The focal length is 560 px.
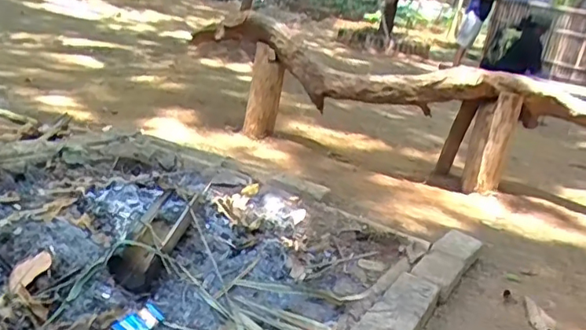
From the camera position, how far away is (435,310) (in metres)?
1.432

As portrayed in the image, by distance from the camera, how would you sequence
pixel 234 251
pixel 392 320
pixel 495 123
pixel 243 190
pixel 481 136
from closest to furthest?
pixel 392 320, pixel 234 251, pixel 243 190, pixel 495 123, pixel 481 136

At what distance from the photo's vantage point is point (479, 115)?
256.9 centimetres

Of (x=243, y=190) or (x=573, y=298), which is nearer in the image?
(x=573, y=298)

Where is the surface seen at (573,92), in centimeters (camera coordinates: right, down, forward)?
(127.5, -33.0, 256.4)

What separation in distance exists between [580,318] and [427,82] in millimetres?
1379

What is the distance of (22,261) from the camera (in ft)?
4.206

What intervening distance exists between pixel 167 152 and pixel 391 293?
1.215 meters

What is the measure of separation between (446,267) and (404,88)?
128.5 cm

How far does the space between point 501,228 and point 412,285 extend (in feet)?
3.236

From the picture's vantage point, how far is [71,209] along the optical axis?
153.9cm

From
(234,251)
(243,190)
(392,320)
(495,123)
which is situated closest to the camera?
(392,320)

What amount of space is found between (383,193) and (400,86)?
597mm

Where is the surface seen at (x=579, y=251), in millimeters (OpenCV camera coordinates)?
(1056, 317, 2083)

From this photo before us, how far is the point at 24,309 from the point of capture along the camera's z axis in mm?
1166

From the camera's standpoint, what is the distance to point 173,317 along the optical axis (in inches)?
49.46

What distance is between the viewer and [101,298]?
1.265 metres

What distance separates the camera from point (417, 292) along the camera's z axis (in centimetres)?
138.5

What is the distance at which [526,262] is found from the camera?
1876mm

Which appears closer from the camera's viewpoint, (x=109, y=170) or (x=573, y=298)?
(x=573, y=298)

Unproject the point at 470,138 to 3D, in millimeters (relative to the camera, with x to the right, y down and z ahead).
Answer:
(868, -129, 2767)

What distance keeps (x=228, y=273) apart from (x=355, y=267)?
34.7 cm

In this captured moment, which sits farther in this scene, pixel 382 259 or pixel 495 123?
pixel 495 123
